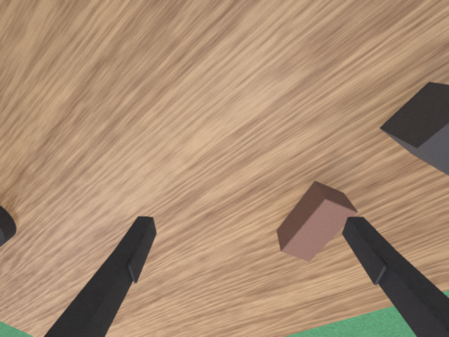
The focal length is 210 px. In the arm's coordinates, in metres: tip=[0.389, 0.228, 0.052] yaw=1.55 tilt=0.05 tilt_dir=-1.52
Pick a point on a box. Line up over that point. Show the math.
Box: pixel (314, 221)
Where the gripper would land: (244, 141)
Offset right in the image ≈ 0.071 m
Offset up in the image ≈ -0.071 m
Image right, in the arm's axes = (cos(yaw), sin(yaw)) = (cos(1.55), sin(1.55)) = (0.021, 1.000)
Image up, in the arm's axes = (-sin(yaw), cos(yaw)) = (-1.000, 0.021)
Move = offset right × image right + offset up × image up = 0.071 × (0.021, 1.000) + (-0.071) × (-1.000, 0.021) = (0.072, 0.070) m
Goal = tip + move = (0.389, 0.228) + (0.072, 0.070) = (0.461, 0.298) m
Length of the move = √(0.072² + 0.070²) = 0.100 m
Lined up to begin with (within 0.02 m)? 0.100 ≥ 0.02, so no
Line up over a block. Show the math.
Block: pixel (424, 126)
Where the gripper would land: (244, 141)
Offset right in the image ≈ 0.131 m
Offset up in the image ≈ 0.028 m
Image right, in the arm's axes = (cos(yaw), sin(yaw)) = (cos(1.55), sin(1.55)) = (0.021, 1.000)
Image up, in the arm's axes = (-sin(yaw), cos(yaw)) = (-1.000, 0.021)
Move = offset right × image right + offset up × image up = 0.131 × (0.021, 1.000) + 0.028 × (-1.000, 0.021) = (-0.025, 0.132) m
Goal = tip + move = (0.389, 0.228) + (-0.025, 0.132) = (0.364, 0.360) m
Length of the move = √((-0.025)² + 0.132²) = 0.134 m
Lined up to begin with (within 0.02 m)? 0.134 ≥ 0.02, so no
